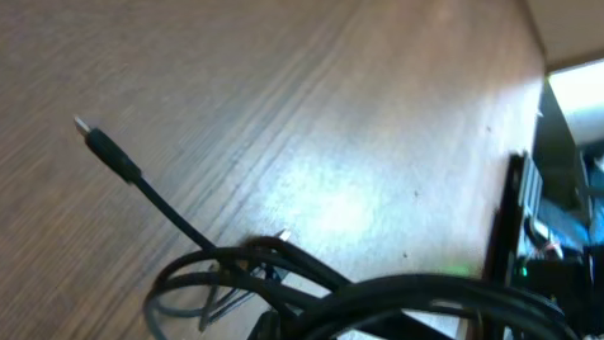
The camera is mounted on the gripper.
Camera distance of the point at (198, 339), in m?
About 0.215 meters

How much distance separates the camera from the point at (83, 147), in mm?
About 193 millimeters

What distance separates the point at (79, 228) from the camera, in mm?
About 185 millimeters

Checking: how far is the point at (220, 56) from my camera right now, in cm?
About 25.8 centimeters

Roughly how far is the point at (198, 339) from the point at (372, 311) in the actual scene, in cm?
About 16.4 centimeters

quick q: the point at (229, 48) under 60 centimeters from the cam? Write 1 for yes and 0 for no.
1

